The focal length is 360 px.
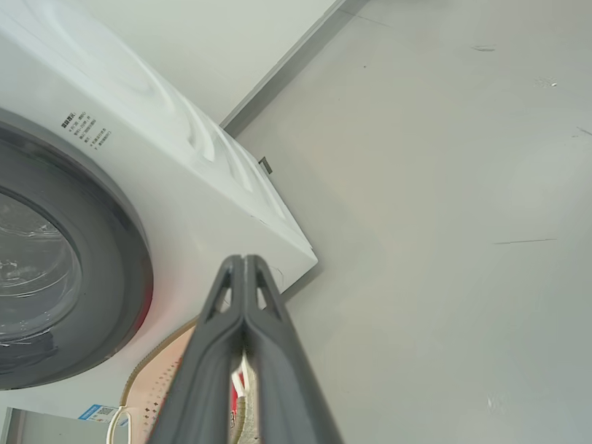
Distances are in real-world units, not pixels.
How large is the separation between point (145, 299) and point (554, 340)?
482mm

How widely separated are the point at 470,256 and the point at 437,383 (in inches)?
6.88

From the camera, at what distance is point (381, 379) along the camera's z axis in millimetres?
494

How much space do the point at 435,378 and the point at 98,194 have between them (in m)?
0.448

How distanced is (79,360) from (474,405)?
54.4 centimetres

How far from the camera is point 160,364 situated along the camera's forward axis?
0.577 m

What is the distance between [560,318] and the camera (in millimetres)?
424

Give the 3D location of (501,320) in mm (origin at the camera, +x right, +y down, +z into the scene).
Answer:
(235, 115, 455)

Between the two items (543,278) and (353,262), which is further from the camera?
(353,262)

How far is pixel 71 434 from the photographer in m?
0.894

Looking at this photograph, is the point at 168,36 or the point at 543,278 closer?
the point at 543,278

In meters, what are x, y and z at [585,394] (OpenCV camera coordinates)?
(0.272, 0.163, 0.373)

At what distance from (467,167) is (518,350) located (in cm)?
29.0

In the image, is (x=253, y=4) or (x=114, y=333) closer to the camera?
(x=114, y=333)

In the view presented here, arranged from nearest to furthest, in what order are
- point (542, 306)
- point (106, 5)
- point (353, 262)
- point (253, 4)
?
point (542, 306), point (353, 262), point (106, 5), point (253, 4)

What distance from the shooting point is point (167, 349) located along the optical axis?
57.8 cm

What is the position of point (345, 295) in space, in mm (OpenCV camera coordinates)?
(78, 120, 602)

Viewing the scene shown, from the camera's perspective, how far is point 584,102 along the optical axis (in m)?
0.556

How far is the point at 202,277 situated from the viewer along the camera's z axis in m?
0.522

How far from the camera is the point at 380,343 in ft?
1.717

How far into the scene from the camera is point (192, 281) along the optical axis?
0.524 metres

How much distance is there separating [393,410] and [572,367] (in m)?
0.191

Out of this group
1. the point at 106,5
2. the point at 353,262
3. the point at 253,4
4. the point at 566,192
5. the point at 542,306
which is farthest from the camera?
the point at 253,4
